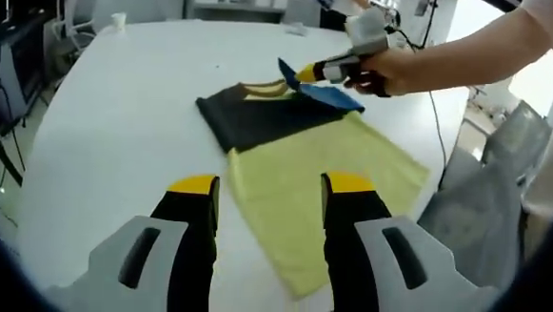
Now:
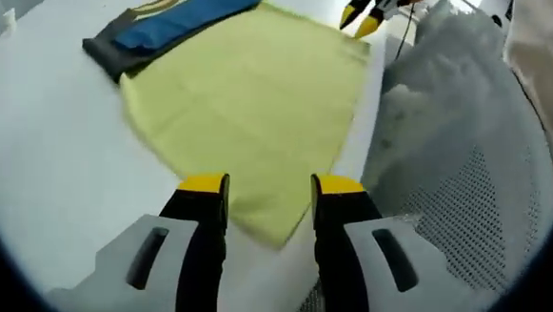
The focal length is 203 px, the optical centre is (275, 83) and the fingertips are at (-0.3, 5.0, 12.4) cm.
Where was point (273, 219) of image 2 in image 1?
[303, 279]
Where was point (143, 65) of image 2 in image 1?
[250, 145]
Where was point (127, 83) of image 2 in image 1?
[235, 157]
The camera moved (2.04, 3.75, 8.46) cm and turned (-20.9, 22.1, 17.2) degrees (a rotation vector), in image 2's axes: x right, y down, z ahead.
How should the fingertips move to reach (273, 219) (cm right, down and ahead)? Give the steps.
Match in image 1: (303, 279)
Lens distortion: too large to triangulate
Depth: about 13.4 cm
Right of the camera: about -0.2 cm
Down from the camera: about 10.7 cm
Offset = (right, down, depth) - fingertips = (-0.2, 10.7, 13.4) - (-0.3, 5.0, 12.4) = (0.1, 5.7, 1.0) cm
Between the fingers? no
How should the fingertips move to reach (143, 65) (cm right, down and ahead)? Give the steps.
Match in image 1: (250, 145)
Lens distortion: too large to triangulate
Depth: about 21.8 cm
Right of the camera: about -16.8 cm
Down from the camera: about -2.3 cm
Offset = (right, down, depth) - fingertips = (-16.8, -2.3, 21.8) - (-0.3, 5.0, 12.4) = (-16.5, -7.3, 9.4) cm
Between the fingers? no
